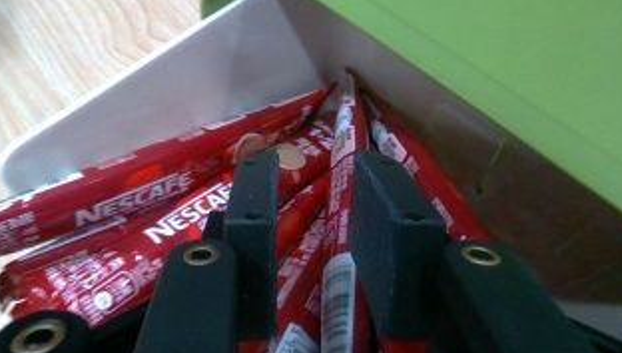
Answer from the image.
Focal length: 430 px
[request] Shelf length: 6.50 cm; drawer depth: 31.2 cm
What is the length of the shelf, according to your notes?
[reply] 6.50 cm
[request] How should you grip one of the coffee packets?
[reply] Gently, so it doesn't tear or burst.
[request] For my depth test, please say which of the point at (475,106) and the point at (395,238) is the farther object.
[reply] point at (475,106)
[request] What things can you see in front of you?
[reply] I can see several red Nescafe sachets in a box with a green part, a pale wooden surface, and my black gripper fingers.
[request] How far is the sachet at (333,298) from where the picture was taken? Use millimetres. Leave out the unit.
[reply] 84
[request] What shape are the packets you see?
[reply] They are long, narrow sticks.
